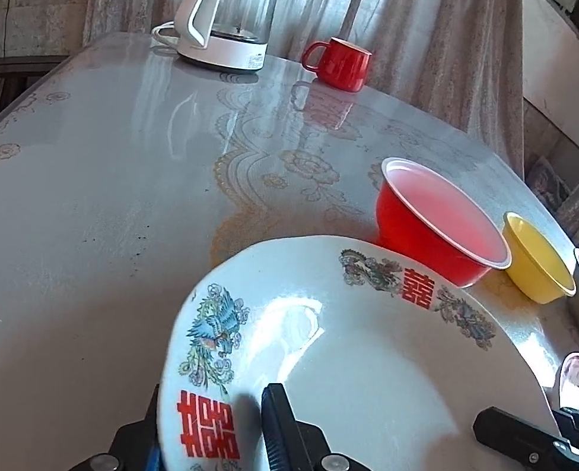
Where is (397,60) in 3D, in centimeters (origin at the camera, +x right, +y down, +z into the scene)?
(56.5, -87.1, 161.3)

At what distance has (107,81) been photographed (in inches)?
13.90

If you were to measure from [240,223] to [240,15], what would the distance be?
381 mm

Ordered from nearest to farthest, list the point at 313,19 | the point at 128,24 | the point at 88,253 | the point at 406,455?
the point at 406,455
the point at 88,253
the point at 128,24
the point at 313,19

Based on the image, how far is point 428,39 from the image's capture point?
1532 millimetres

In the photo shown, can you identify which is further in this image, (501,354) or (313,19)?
(313,19)

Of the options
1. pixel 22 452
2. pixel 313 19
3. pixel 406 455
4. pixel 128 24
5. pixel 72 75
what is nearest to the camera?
pixel 22 452

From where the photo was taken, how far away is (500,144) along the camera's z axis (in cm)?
179.1

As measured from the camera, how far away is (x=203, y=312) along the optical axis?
0.400ft

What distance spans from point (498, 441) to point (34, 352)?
0.714 feet

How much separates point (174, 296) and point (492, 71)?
2.058 metres

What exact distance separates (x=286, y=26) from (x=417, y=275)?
1.688m

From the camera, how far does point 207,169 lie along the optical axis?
262 millimetres

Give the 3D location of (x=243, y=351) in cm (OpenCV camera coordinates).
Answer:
(-1.7, 4.3, 13.2)

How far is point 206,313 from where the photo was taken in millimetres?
123

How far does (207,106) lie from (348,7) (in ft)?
5.069

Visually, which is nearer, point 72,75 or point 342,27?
point 72,75

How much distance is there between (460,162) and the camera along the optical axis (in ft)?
1.900

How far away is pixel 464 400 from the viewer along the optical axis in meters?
0.166

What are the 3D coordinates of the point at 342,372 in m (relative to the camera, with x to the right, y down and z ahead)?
(0.026, 0.062, 0.159)

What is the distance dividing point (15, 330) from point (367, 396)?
6.41 inches

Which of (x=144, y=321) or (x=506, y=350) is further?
(x=506, y=350)

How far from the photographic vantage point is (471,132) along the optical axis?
169.7 centimetres
